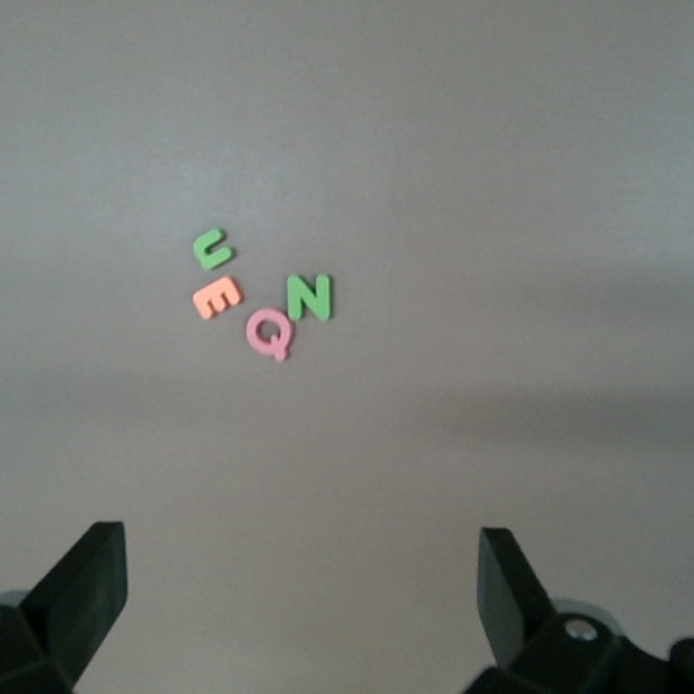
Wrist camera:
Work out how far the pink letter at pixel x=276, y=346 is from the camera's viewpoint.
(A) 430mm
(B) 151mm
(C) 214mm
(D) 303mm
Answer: (A)
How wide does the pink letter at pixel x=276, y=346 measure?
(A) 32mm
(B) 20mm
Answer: (A)
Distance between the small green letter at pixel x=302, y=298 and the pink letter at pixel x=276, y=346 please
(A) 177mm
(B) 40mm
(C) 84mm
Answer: (B)
